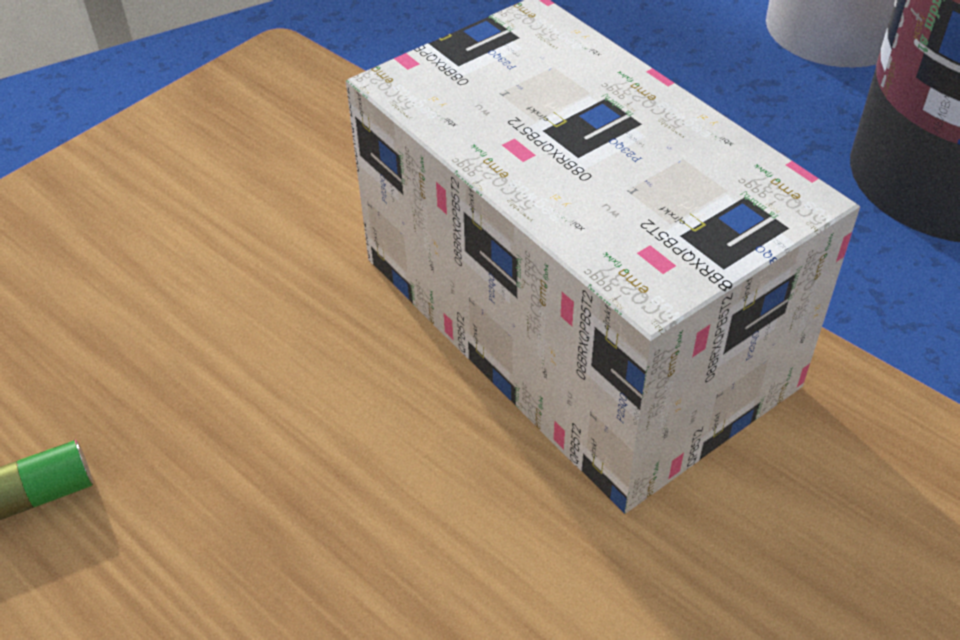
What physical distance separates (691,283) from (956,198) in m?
0.155

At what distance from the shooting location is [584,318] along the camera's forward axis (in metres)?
0.280

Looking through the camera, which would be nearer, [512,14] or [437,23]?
[512,14]

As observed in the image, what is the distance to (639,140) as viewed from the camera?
0.308m

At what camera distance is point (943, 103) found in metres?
0.356

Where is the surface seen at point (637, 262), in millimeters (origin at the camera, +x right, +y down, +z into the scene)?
(39, -14, 276)

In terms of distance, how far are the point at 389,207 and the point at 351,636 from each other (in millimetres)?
131

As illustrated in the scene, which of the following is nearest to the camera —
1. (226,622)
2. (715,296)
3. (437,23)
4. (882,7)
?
(715,296)

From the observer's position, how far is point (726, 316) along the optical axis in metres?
0.278

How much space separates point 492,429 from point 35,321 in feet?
0.518

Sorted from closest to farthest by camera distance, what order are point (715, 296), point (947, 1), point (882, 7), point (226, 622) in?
point (715, 296) → point (226, 622) → point (947, 1) → point (882, 7)

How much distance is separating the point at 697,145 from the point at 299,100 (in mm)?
198

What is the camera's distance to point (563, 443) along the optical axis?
32.6 cm

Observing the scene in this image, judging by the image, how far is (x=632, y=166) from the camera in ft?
0.986

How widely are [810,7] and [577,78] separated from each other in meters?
0.167

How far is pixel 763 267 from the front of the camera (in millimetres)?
275

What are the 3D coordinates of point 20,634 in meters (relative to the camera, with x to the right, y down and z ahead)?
(-0.121, 0.083, 0.294)

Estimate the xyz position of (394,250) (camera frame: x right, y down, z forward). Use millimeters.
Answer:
(-28, -23, 362)

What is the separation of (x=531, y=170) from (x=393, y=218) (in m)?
0.065

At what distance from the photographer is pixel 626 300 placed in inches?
10.53

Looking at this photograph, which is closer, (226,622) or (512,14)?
(226,622)

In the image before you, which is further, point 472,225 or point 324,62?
point 324,62

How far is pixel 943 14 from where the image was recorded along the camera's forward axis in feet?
1.119
